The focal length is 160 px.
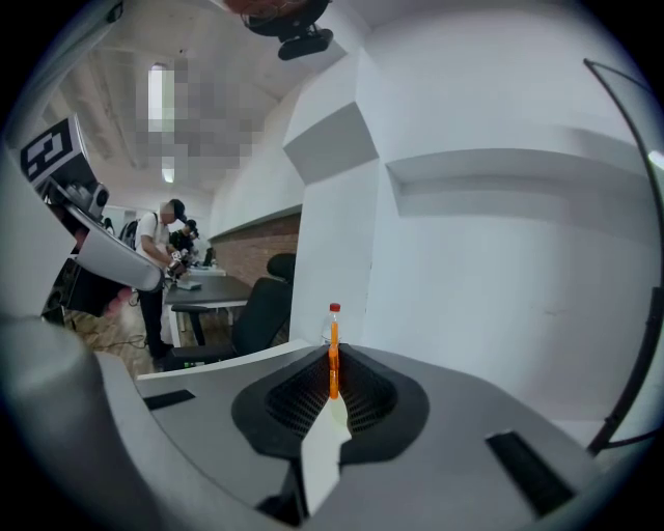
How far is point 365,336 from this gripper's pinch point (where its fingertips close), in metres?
0.403

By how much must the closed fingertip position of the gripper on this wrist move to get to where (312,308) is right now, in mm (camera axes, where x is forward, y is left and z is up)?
(489, 76, -116)

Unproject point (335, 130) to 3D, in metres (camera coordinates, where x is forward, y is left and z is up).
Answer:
(0.426, -0.005, 0.448)

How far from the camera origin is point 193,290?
3.496 feet

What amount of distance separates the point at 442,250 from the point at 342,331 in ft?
1.385

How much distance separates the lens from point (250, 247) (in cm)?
156.5

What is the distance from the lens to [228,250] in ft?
7.331

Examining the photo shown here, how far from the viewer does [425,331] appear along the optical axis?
47.0 cm

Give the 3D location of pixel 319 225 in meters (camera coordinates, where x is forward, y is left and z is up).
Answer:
(0.603, 0.059, 0.155)

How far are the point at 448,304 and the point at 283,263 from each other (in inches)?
34.01

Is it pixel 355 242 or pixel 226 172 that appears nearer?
pixel 355 242

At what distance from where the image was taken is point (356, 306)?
18.21 inches

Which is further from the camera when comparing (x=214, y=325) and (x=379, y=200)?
(x=214, y=325)

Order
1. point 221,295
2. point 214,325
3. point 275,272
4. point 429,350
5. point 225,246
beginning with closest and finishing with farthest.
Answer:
point 429,350 < point 275,272 < point 221,295 < point 214,325 < point 225,246

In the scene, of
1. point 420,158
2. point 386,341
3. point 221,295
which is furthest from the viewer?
point 221,295

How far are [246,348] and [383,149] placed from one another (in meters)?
1.136

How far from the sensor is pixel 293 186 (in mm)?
853

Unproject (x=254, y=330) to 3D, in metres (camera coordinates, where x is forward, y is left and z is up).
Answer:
(0.808, 0.456, -0.375)

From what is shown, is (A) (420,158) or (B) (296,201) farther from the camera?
(B) (296,201)

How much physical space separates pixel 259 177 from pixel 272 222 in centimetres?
46.7

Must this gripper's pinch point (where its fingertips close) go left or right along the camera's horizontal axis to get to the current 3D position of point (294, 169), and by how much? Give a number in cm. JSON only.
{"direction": "left", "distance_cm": 24.0}

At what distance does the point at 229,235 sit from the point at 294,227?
188.0 cm

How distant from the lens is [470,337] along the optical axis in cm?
37.2

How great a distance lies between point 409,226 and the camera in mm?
536

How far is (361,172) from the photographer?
479 mm

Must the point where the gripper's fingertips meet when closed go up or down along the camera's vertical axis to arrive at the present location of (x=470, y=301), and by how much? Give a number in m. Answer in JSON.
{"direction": "down", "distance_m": 0.058}

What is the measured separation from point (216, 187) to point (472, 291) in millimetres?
5585
